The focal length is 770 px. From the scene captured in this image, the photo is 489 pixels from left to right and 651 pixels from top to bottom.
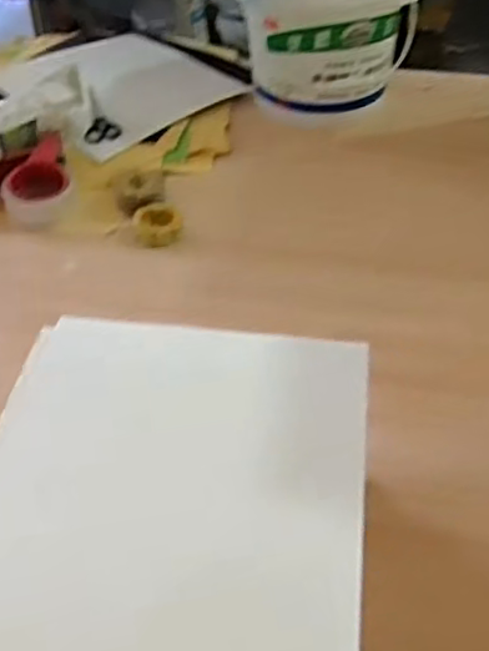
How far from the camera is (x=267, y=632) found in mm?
478

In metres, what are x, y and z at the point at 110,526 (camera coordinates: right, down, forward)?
(-0.092, 0.139, 0.533)

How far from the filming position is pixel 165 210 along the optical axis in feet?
3.328

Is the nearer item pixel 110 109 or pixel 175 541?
pixel 175 541

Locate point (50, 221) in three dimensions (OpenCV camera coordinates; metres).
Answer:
(-0.260, -0.139, 1.024)

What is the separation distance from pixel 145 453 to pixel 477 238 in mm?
635

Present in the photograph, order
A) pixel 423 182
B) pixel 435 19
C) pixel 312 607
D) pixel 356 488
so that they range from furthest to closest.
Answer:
pixel 435 19, pixel 423 182, pixel 356 488, pixel 312 607

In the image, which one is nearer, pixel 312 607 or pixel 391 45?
pixel 312 607

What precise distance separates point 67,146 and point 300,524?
2.506 ft

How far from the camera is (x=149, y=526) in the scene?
0.533 m

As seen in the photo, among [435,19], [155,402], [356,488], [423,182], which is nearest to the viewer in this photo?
[356,488]

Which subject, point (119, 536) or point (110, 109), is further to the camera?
point (110, 109)

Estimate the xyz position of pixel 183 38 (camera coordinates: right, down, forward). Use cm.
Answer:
(-11.3, -53.8, 143.0)

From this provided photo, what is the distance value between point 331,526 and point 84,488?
0.176m

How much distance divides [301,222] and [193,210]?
0.496 ft

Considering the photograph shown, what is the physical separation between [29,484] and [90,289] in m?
0.467

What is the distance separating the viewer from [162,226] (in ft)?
3.305

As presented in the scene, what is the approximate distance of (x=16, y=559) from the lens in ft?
1.682

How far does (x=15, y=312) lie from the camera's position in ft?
3.204

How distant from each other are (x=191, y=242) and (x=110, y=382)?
444 millimetres

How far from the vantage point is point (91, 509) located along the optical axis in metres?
0.540

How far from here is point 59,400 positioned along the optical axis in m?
0.594

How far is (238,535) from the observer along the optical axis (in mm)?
524
